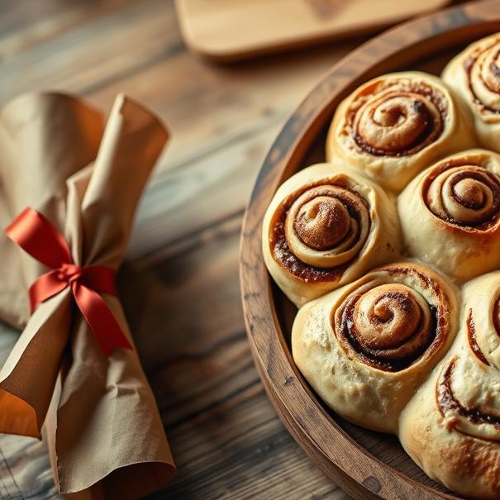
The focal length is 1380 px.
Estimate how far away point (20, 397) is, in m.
0.734
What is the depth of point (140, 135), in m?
0.818
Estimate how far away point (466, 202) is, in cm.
72.2
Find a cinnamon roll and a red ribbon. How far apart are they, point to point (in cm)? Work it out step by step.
Cinnamon roll: pixel (376, 341), depth ≈ 70.2 cm
Red ribbon: pixel (69, 277), depth ≈ 78.2 cm
Offset in the image plane ≈ 17.9 cm
Depth offset = 78.2 - 70.2 = 8.0 cm
Straight-line distance = √(offset in the image plane² + depth offset²) = √(17.9² + 8.0²) = 19.6 cm
